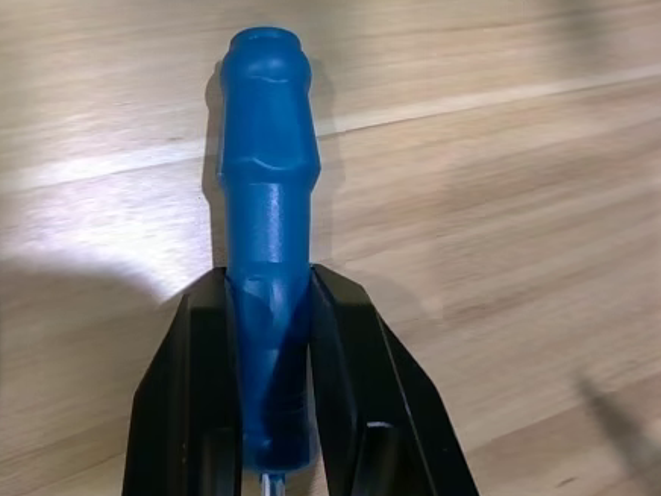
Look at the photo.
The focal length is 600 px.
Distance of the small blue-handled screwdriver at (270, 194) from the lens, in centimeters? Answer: around 11.7 centimeters
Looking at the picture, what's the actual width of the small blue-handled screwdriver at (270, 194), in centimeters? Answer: around 1.6 centimeters
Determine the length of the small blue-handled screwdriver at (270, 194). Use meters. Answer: around 0.092 meters
